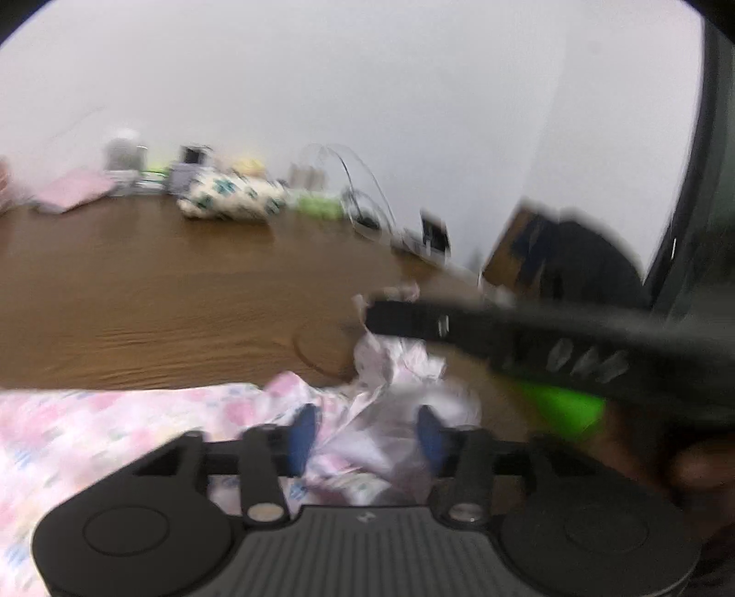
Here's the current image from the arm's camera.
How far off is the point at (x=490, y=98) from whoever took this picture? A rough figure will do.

Roughly 30 in from the viewpoint.

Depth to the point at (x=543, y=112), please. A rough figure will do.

Its depth is about 33 in.

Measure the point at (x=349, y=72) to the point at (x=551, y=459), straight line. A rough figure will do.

Best guess: 31 in.

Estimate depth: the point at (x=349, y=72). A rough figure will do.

Close to 23 in.

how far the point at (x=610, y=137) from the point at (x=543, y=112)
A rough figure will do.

Close to 10 in.

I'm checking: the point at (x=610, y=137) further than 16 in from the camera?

Yes.

